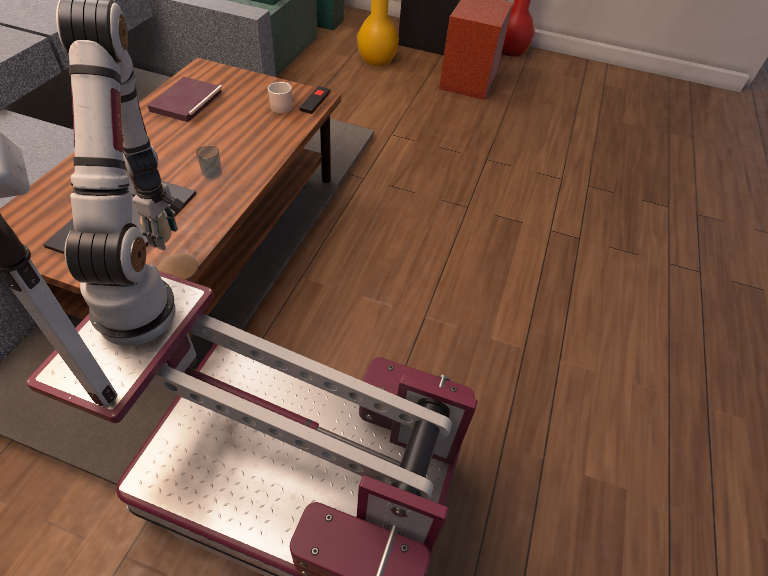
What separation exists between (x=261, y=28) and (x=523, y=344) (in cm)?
200.7

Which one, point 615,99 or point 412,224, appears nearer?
point 412,224

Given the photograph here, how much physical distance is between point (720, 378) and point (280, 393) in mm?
1585

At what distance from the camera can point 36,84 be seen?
2175 millimetres

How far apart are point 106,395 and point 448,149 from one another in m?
2.17

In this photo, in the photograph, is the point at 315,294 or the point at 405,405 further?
the point at 315,294

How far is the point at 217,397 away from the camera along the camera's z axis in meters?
1.11

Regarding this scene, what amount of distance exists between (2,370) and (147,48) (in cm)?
200.8

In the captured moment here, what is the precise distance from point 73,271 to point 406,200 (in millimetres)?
1696

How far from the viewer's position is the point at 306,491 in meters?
1.34

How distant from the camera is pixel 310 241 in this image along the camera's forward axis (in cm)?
225.3

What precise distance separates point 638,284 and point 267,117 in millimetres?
1656

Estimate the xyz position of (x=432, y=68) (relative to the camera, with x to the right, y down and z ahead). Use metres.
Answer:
(0.304, -1.377, 3.309)

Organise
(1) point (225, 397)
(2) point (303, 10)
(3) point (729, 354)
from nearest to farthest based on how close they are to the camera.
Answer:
1. (1) point (225, 397)
2. (3) point (729, 354)
3. (2) point (303, 10)

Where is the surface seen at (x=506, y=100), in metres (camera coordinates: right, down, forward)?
(0.723, -1.107, 3.114)

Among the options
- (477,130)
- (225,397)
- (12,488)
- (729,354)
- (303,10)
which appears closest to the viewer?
(225,397)

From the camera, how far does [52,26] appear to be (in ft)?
7.28

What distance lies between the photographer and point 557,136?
114.18 inches

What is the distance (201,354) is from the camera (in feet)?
5.96

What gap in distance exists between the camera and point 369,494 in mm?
1061

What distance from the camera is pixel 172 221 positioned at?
142.5 centimetres

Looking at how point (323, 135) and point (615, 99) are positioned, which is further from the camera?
point (615, 99)

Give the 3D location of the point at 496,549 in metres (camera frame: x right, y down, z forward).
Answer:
(0.320, 0.745, 1.503)
